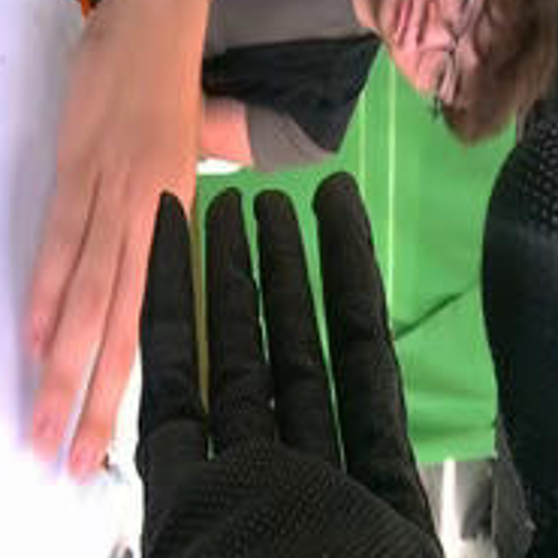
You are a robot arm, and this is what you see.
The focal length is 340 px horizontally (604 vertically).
**Question:** Now find how far the surface at [390, 272] is from the surface at [46, 7]. Use a full sentence.
**Answer:** In the real scene, the surface at [46, 7] and the surface at [390, 272] are separated by 1.40 meters, point to point.

**Question:** How far away from the viewer does the surface at [447, 402] sit? Use a full sentence.
**Answer:** Relative to the camera, the surface at [447, 402] sits at a depth of 1.49 meters.

**Question:** Not the pixel distance, the real one: how far is the surface at [453, 236] from the surface at [447, 402]? Use a full sentence.
**Answer:** As the crow flies, the surface at [453, 236] to the surface at [447, 402] is 0.41 meters.

